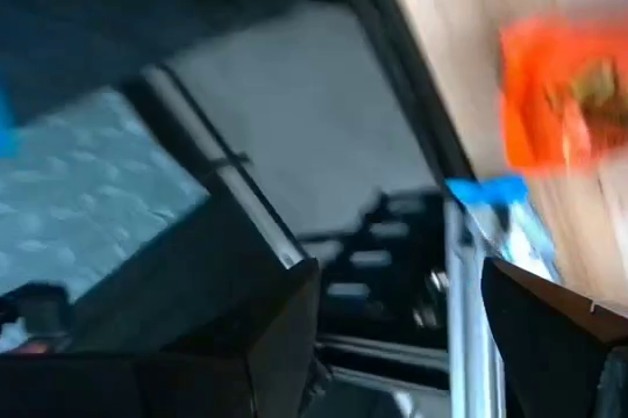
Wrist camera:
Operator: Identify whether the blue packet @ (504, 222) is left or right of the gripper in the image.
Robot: The blue packet @ (504, 222) is positioned to the gripper's right.
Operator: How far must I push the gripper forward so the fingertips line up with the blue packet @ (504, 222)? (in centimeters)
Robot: The forward distance from the fingertips along the gripper's pointing direction to the blue packet @ (504, 222) is 7.3 centimeters.
